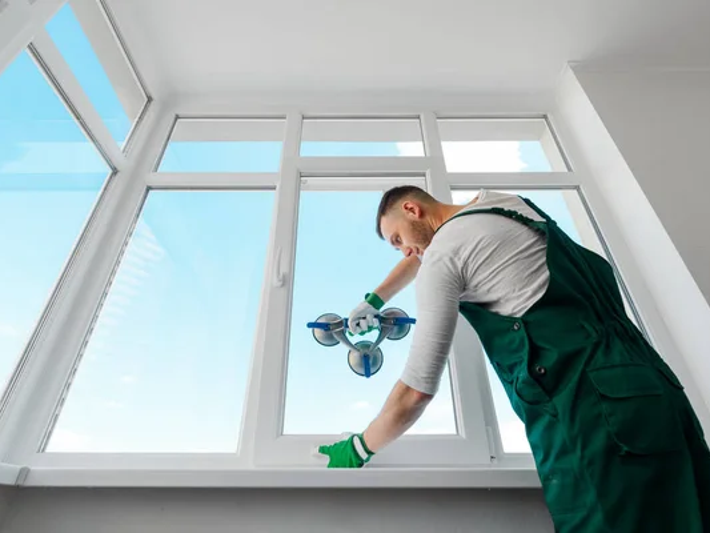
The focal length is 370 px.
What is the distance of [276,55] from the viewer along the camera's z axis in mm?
1998

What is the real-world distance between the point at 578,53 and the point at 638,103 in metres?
0.42

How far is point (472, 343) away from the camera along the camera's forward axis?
138 cm

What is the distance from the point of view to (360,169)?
184cm

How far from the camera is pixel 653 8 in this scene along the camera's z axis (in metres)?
1.93

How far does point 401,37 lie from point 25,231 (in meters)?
1.89

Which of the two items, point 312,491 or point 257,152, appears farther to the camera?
point 257,152

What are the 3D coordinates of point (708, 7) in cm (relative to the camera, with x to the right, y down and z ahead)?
(178, -131, 194)

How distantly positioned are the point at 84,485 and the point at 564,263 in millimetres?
1320

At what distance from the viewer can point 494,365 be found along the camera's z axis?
94 cm

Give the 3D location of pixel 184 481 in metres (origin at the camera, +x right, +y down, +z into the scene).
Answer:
(-0.44, 0.55, 0.93)

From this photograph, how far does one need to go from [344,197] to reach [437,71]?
3.17ft

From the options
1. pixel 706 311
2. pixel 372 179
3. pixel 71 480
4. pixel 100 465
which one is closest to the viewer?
pixel 71 480

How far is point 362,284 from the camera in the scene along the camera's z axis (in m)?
1.55

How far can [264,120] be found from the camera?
215 cm

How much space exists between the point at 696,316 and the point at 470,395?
0.87m

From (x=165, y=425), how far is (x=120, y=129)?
1458 mm

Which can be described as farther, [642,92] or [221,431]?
[642,92]

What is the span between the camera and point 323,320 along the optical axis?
1270mm

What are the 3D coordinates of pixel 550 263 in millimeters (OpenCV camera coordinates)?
(450, -8, 870)

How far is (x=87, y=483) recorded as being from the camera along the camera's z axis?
3.05 ft

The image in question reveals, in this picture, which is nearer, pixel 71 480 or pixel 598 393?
pixel 598 393

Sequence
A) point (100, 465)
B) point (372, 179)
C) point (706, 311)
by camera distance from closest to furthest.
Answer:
point (100, 465)
point (706, 311)
point (372, 179)
